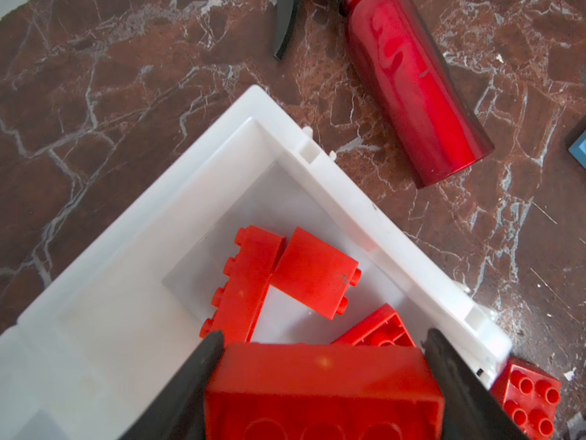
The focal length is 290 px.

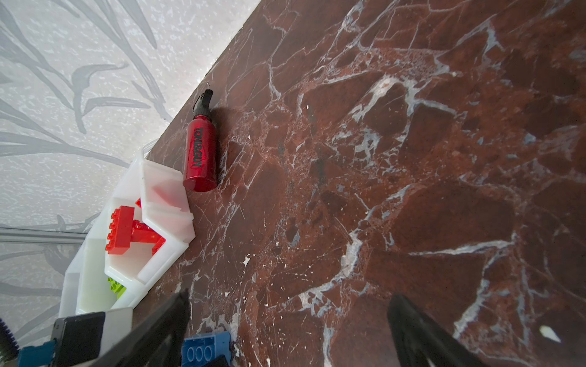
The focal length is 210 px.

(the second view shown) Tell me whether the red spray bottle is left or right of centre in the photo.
Left
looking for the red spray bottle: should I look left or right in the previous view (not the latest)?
Right
